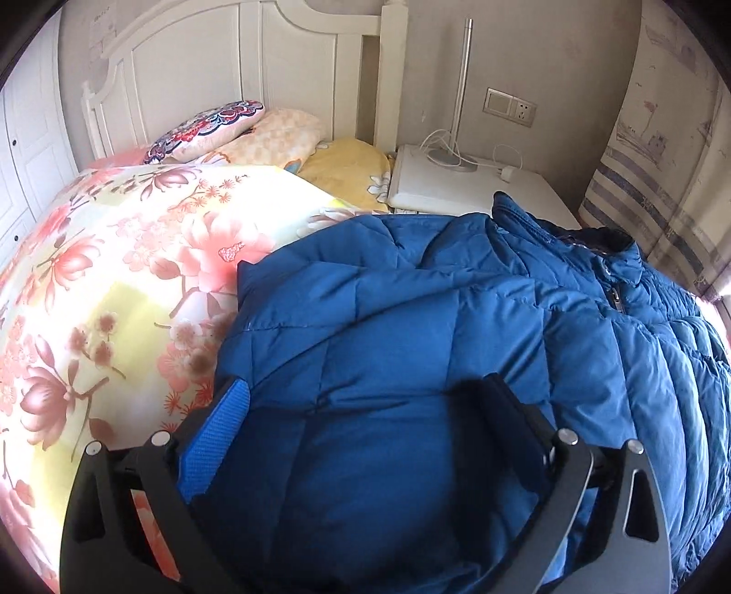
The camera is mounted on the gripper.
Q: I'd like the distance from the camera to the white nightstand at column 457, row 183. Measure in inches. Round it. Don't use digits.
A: twenty-five inches
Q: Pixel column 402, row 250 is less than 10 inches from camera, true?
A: yes
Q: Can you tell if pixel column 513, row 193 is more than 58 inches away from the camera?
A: no
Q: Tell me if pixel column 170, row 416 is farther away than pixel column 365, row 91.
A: no
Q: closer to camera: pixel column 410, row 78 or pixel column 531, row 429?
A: pixel column 531, row 429
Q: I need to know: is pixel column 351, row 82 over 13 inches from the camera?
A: yes
